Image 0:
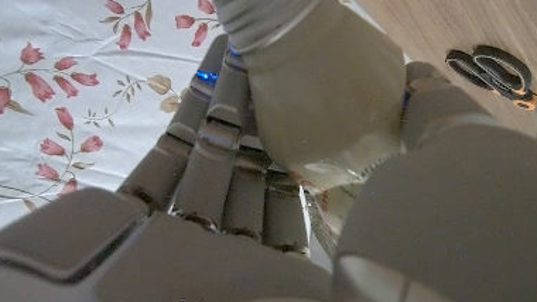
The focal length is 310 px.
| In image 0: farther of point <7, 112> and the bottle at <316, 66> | Point <7, 112> |
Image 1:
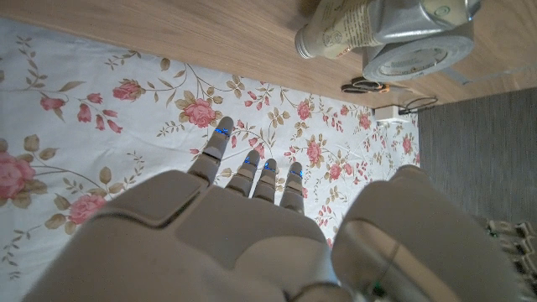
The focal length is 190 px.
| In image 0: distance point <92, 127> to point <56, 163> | 5 centimetres |
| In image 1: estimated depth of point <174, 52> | 33 centimetres |
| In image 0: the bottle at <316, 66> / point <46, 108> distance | 33 centimetres |
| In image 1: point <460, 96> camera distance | 57 centimetres |
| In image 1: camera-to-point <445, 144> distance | 157 centimetres |
